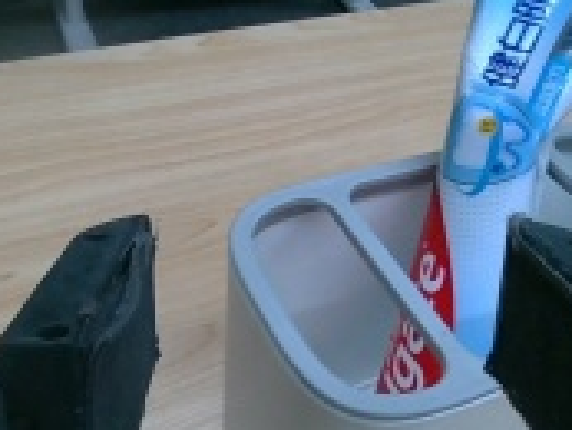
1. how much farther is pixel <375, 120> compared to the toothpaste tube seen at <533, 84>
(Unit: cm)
23.9 centimeters.
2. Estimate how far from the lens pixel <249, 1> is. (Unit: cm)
189.3 centimeters.
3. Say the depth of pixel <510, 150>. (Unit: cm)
19.4 centimeters.
